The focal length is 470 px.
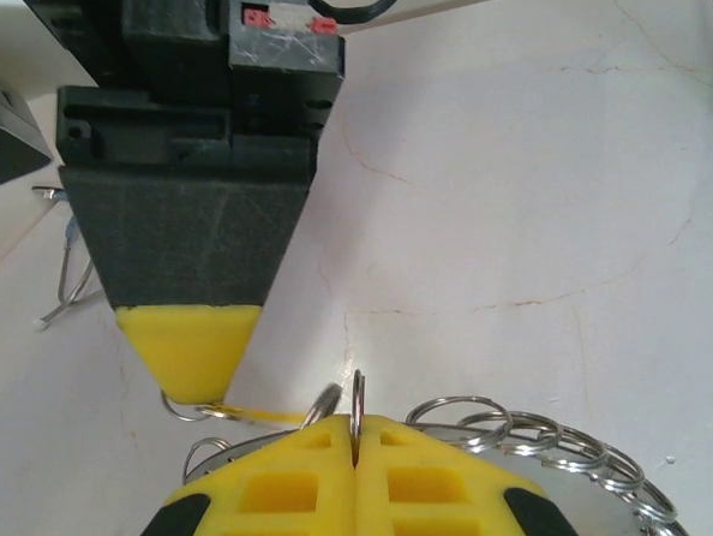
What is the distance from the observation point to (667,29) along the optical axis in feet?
1.280

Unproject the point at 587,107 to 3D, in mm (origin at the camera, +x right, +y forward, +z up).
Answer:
(177, 361, 123)

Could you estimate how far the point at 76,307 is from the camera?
424 millimetres

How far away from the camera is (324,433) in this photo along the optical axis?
83 mm

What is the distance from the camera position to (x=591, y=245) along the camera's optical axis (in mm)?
278

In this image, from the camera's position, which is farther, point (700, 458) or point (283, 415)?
point (283, 415)

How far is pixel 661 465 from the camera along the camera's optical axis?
0.195 metres

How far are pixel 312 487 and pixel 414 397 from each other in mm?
189

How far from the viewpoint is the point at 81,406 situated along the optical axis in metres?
0.336

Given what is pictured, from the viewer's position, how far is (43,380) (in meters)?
0.371

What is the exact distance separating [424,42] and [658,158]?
12.47 inches

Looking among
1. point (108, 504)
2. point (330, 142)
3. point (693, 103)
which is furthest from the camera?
point (330, 142)

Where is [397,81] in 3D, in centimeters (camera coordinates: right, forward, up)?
(4.3, 49.4, 19.6)

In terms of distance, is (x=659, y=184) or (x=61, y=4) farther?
(x=659, y=184)

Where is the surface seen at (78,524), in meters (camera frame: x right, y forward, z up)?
(-0.163, 0.272, -0.150)

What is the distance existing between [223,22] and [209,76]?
0.013 metres

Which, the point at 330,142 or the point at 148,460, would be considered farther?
the point at 330,142

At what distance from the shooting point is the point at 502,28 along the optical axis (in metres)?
0.491

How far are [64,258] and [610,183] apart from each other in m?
0.498

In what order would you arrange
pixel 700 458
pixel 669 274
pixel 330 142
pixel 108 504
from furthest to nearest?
1. pixel 330 142
2. pixel 108 504
3. pixel 669 274
4. pixel 700 458

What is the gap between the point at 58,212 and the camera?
0.580m

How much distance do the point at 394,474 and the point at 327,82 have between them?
7.6cm
